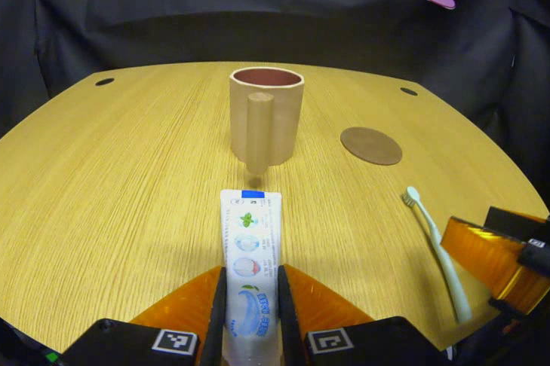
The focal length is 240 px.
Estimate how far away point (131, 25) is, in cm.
48.0
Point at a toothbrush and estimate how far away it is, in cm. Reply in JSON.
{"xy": [443, 257], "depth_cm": 15.1}
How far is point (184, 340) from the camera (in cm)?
6.3
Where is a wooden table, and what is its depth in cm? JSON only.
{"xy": [90, 176], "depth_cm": 22.6}
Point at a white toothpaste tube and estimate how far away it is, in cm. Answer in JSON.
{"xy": [250, 251], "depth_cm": 13.8}
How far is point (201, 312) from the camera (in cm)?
9.2
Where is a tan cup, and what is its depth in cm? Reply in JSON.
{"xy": [266, 117], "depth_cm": 17.9}
